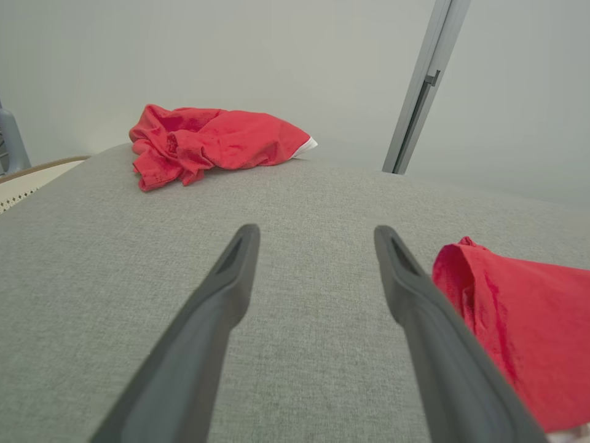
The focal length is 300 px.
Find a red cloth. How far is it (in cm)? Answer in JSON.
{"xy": [188, 140], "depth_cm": 33.8}
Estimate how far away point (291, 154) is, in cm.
46.7
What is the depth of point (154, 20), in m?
0.631
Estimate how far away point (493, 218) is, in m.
0.404
